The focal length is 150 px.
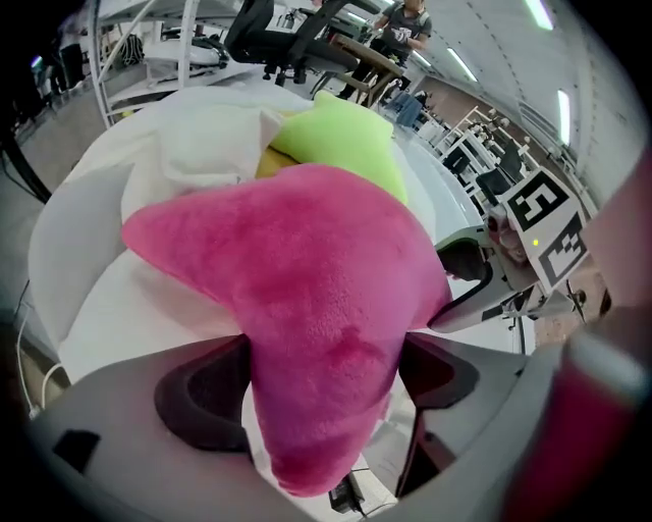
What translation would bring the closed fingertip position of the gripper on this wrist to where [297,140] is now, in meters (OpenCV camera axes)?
(-0.070, -0.288, 0.142)

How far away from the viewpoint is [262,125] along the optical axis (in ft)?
0.59

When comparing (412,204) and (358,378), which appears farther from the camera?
(412,204)

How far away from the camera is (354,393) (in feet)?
0.22

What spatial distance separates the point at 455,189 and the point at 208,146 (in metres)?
1.07

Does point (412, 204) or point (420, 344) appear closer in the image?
point (420, 344)

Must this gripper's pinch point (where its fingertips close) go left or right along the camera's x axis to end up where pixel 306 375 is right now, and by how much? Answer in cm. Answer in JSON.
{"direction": "left", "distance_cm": 2.0}

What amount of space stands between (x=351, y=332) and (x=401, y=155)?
59.2 cm

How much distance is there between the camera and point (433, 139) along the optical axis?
387.5cm

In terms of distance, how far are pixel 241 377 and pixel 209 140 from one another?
0.790ft

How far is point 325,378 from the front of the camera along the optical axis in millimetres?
68

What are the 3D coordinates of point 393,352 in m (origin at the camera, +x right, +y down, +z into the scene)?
(0.039, 0.056, 0.081)

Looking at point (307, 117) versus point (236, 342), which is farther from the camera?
point (307, 117)

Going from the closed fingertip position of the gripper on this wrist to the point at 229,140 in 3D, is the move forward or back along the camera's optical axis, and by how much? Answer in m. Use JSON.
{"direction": "forward", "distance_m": 0.037}

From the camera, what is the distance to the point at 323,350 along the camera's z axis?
7.4cm

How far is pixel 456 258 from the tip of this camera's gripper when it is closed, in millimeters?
184

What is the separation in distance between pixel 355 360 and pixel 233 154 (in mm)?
247

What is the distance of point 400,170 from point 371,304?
46.7 cm

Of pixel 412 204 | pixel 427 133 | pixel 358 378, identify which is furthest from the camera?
pixel 427 133

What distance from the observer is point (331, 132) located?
0.825 feet

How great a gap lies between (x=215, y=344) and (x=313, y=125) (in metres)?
0.36

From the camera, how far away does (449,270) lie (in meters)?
0.19

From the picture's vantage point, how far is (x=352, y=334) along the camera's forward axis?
77mm

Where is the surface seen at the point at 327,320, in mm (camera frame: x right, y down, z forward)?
(-1, 32, 78)

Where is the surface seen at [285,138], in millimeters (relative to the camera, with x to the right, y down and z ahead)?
(-86, -241, 250)

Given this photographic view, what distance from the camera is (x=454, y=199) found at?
0.70 metres

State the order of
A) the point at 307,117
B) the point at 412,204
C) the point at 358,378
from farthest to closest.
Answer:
the point at 412,204 > the point at 307,117 > the point at 358,378
